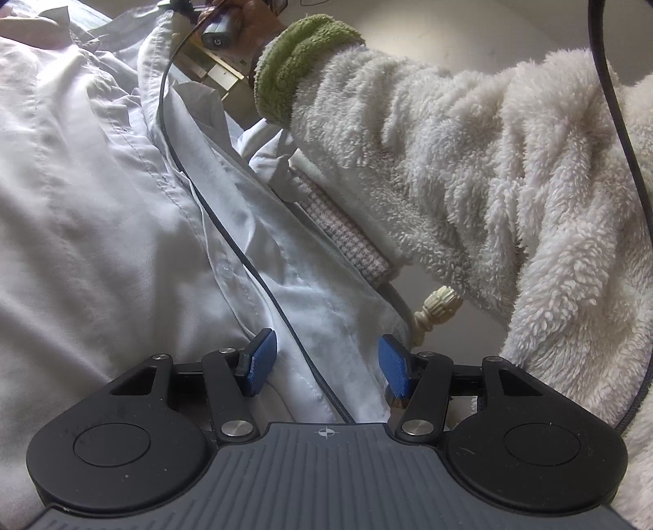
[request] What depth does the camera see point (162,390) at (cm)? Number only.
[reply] 7.2
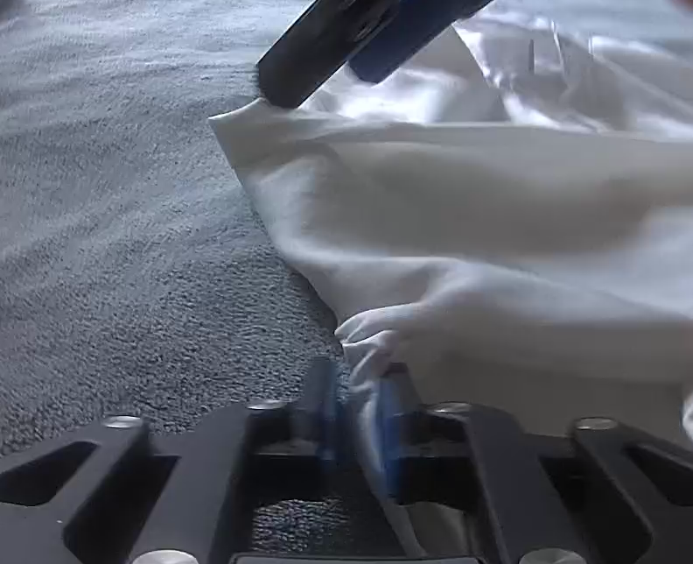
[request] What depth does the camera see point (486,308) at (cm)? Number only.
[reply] 16.2
